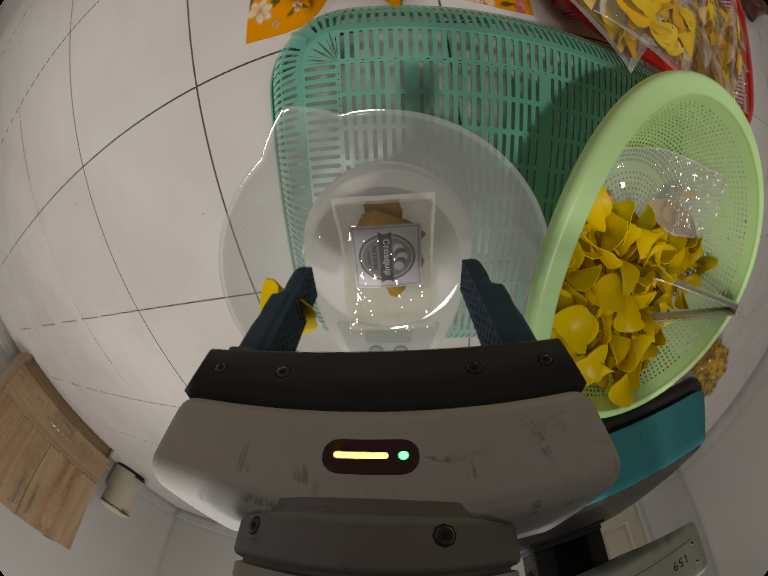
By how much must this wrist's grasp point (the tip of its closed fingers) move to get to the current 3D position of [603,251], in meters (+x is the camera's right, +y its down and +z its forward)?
(0.158, -0.021, 0.002)

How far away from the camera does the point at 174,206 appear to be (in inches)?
12.59

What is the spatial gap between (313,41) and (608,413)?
1.409 ft

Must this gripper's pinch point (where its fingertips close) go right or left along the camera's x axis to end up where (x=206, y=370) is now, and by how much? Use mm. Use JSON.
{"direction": "left", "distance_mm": 55}

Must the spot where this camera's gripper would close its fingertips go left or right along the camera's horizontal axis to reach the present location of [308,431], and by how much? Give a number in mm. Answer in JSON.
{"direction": "left", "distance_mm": 18}

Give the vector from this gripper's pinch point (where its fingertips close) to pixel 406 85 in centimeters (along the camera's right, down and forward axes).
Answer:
(1.5, -14.4, 1.2)

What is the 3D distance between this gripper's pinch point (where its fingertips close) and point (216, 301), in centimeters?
35.4

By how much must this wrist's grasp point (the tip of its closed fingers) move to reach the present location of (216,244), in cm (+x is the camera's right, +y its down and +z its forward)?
(-23.4, -5.5, 18.6)

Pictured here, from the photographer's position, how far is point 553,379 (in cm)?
6.2

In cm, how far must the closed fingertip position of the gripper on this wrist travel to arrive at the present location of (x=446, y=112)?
13.5

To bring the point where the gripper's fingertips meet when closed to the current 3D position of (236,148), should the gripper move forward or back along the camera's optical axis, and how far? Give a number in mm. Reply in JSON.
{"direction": "forward", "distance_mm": 122}

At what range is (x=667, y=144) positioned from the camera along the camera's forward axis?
15.1cm

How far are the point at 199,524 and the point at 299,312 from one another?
9.568ft

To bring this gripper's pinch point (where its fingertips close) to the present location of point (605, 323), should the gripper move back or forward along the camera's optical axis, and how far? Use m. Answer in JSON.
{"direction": "forward", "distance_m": 0.019}

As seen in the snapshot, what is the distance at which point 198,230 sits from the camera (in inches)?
13.35

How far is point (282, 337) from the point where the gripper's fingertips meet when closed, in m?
0.073

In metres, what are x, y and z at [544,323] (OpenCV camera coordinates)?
(0.097, 0.021, 0.154)

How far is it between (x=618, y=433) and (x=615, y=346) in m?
0.160

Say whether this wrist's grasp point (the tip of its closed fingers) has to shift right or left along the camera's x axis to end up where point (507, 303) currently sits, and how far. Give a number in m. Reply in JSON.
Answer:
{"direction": "right", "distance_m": 0.051}

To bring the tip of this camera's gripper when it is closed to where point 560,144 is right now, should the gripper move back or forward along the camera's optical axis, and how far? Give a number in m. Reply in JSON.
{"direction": "forward", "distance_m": 0.025}
